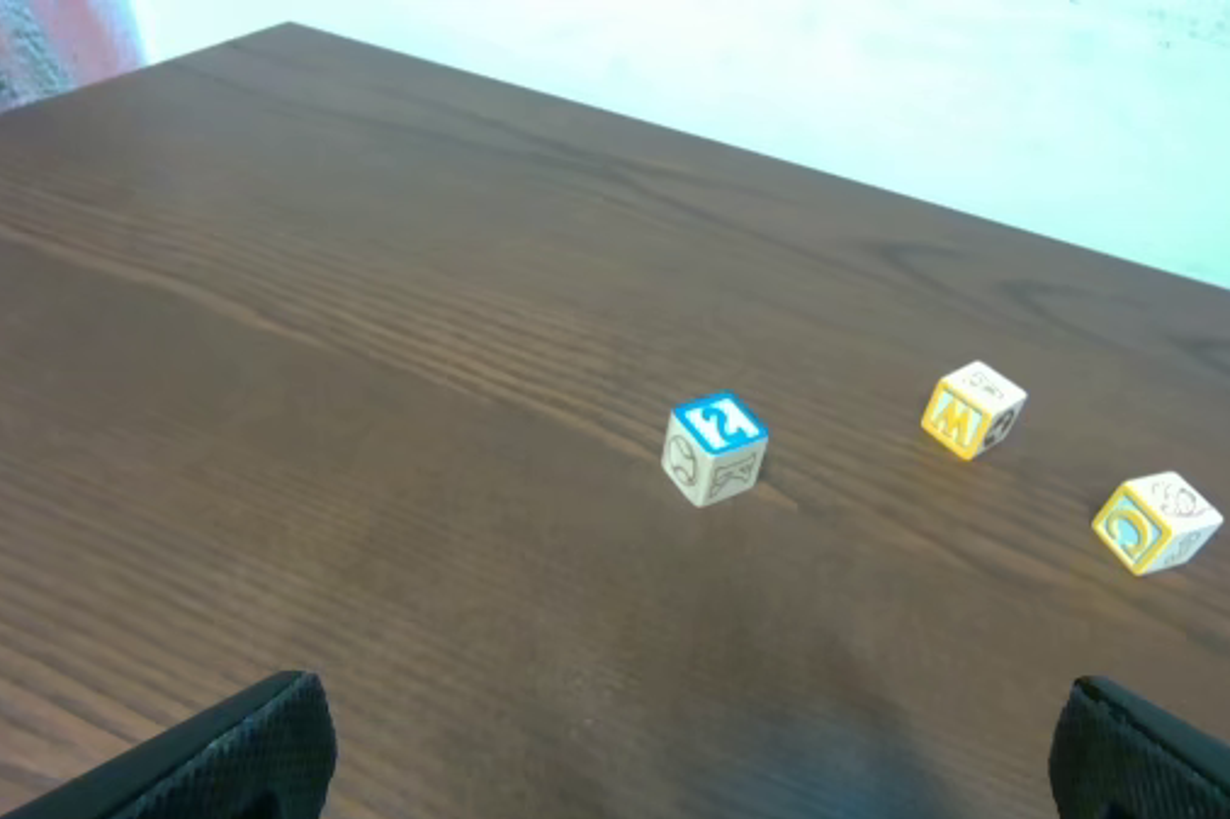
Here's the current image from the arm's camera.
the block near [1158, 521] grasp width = 0.04 metres
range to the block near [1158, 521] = 0.31 metres
